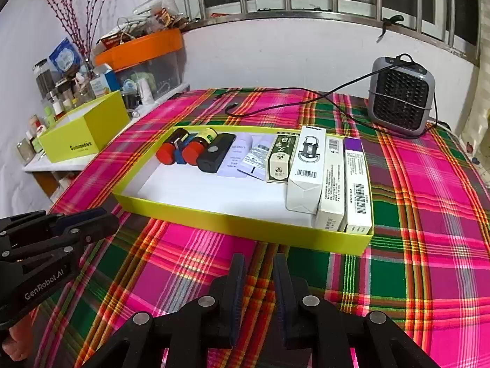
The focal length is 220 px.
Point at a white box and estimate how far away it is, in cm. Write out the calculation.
Pixel: (306, 173)
Edges: (292, 167), (323, 172)
Apparent size = √((323 - 292)² + (172 - 167)²) = 31 px
Real size ≈ 2.9 cm
Depth = focal length × real size / apparent size = 220 × 2.9 / 31 = 20.6 cm
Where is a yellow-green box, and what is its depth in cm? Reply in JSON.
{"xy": [86, 129], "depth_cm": 32.8}
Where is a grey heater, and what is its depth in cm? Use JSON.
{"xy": [401, 92], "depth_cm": 27.3}
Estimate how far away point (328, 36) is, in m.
0.486
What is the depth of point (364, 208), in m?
0.169
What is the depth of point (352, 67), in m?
0.536
